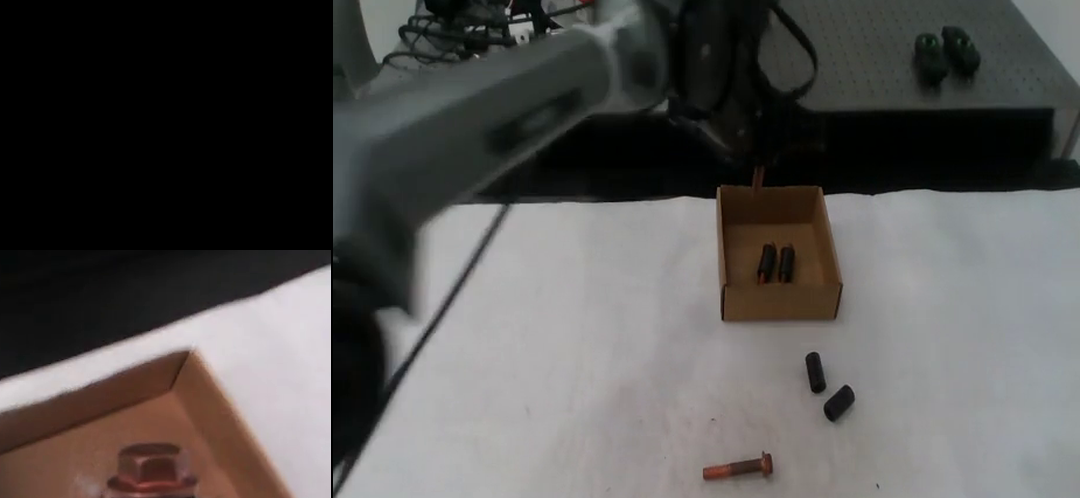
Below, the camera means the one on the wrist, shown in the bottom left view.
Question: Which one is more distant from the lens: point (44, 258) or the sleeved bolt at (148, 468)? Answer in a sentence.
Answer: In this photo, of point (44, 258) and the sleeved bolt at (148, 468), the more distant one is point (44, 258).

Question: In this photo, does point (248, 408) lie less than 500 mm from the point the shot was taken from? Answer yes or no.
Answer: Yes

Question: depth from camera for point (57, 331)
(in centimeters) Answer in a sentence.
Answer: From the lens, point (57, 331) is about 32.5 cm away.

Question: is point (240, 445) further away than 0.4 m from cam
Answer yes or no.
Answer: No

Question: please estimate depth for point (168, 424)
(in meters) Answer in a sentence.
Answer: Measured from the camera, point (168, 424) is 0.299 m away.

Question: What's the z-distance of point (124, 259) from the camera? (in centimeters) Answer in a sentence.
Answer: From where the picture was taken, point (124, 259) is about 36.4 cm away.

